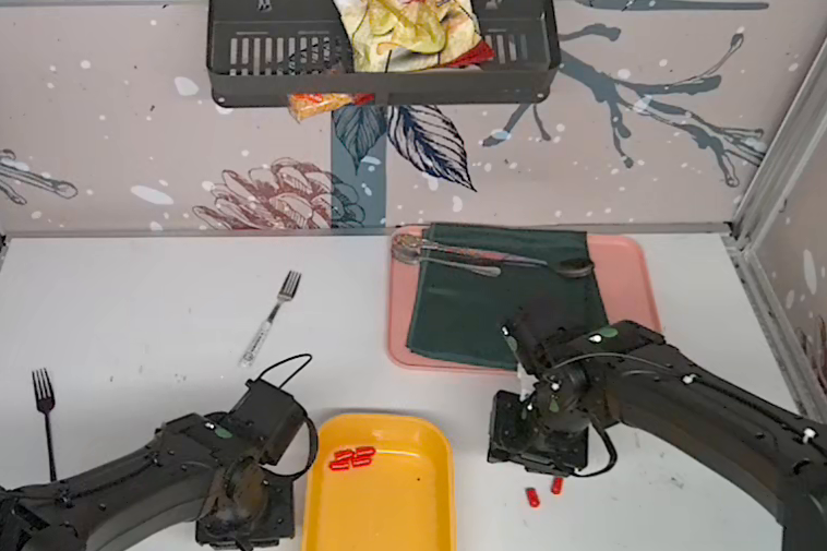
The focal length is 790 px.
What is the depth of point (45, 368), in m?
1.058
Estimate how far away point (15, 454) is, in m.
0.993
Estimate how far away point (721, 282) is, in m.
1.182
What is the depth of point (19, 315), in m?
1.148
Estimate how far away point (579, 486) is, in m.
0.961
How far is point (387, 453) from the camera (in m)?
0.979
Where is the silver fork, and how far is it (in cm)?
(289, 289), 115.8 cm
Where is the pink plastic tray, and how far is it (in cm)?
(624, 267), 117.9 cm
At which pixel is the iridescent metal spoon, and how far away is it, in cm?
(414, 250), 120.5 cm
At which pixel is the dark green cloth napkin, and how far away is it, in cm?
(480, 320), 111.9 cm
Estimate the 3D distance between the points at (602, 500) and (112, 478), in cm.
62.7
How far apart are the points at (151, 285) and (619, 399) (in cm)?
73.0
